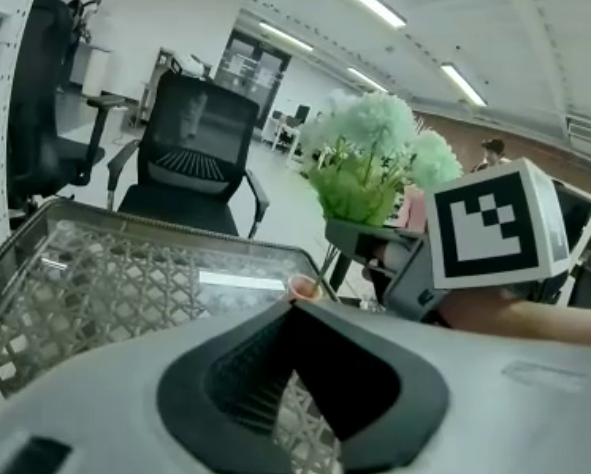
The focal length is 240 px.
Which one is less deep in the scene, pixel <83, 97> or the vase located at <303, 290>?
the vase located at <303, 290>
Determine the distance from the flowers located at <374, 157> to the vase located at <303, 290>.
0.18 meters
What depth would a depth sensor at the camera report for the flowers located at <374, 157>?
0.20 meters
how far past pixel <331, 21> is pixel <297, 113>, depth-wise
1.53 meters
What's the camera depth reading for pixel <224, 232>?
0.97 meters
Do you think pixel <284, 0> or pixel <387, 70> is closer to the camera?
pixel <284, 0>
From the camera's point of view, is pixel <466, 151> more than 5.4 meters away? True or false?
false
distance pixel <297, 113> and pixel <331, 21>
1.94 meters
